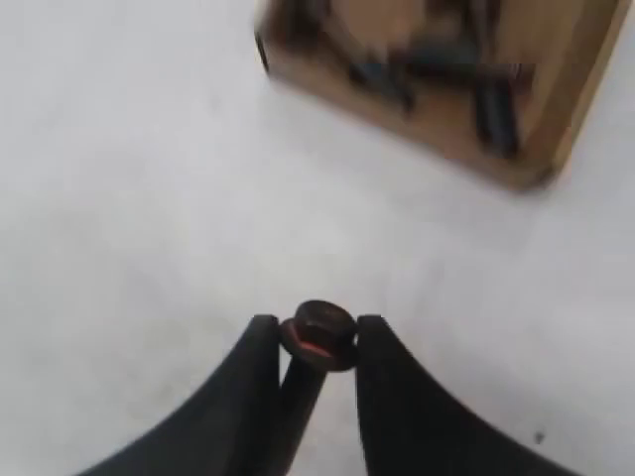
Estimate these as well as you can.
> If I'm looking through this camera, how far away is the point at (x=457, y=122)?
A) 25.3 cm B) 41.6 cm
A)
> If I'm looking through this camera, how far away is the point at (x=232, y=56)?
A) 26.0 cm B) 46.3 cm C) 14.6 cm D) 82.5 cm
A)
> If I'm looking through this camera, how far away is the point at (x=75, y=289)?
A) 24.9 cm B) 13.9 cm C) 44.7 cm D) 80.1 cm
A)
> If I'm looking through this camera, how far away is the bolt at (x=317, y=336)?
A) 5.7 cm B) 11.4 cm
B)
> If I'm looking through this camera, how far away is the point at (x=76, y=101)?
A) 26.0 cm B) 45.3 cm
A)
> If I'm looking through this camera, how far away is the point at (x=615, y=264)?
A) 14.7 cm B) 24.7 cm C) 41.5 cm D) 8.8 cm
B)
